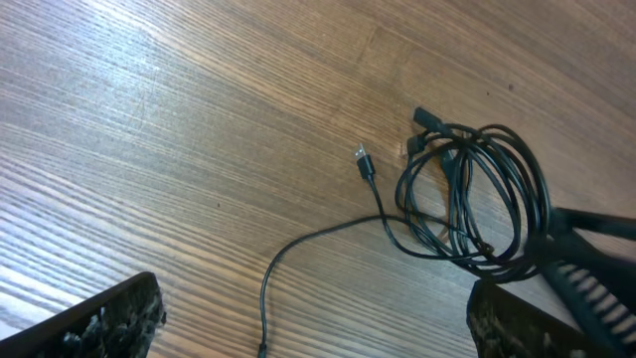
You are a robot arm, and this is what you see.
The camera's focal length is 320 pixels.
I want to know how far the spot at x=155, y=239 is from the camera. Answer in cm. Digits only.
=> 26.0
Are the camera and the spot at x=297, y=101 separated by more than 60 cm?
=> no
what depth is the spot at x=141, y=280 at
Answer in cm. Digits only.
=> 8.6
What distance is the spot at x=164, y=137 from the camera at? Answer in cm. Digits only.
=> 25.4
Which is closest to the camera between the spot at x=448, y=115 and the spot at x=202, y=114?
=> spot at x=202, y=114
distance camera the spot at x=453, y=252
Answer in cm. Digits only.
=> 30.8
